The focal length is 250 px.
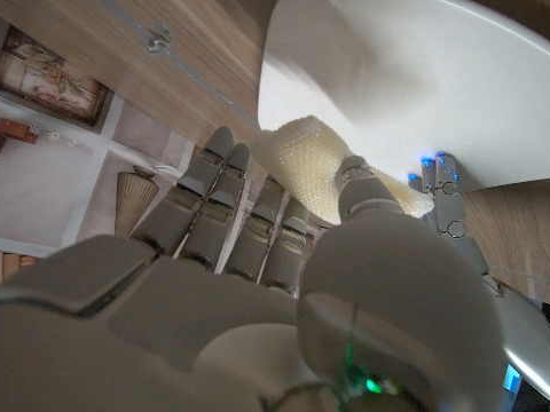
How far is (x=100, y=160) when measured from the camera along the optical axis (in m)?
0.451

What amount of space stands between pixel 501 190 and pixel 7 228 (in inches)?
26.06

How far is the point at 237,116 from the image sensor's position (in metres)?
0.336

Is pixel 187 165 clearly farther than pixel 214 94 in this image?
Yes

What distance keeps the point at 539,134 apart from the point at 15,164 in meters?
0.603

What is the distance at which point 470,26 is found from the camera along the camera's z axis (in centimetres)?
11.4

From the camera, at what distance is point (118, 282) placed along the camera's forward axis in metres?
0.060

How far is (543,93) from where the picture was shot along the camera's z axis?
12.9cm

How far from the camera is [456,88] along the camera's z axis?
14.6 centimetres

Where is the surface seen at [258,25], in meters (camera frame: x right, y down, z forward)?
(-0.012, -0.119, 0.185)

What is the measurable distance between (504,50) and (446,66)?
0.022m

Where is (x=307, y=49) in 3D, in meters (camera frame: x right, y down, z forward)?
(0.020, -0.089, 0.161)

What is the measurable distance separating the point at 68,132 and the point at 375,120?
0.479 m

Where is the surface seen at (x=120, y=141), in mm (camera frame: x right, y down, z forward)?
(-287, -110, 466)

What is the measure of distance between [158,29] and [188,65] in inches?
1.65

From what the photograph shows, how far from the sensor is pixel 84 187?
0.444 metres

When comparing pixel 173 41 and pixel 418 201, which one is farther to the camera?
pixel 173 41

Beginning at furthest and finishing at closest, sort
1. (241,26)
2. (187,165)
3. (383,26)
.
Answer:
1. (187,165)
2. (241,26)
3. (383,26)

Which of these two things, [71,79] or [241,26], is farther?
[71,79]

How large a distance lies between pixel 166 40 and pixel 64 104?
0.965 ft

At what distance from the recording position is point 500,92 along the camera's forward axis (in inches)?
5.43

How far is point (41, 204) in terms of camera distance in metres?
0.412

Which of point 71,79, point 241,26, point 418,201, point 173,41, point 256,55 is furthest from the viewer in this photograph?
point 71,79
